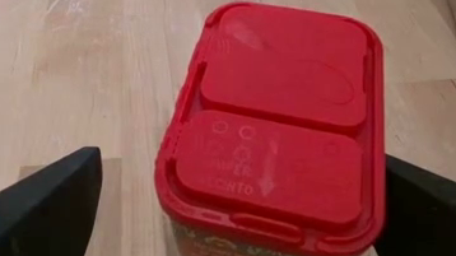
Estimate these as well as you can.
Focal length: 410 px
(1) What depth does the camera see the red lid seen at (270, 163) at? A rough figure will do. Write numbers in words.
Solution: Eighty millimetres
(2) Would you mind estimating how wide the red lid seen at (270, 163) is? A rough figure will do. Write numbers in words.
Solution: Forty-four millimetres
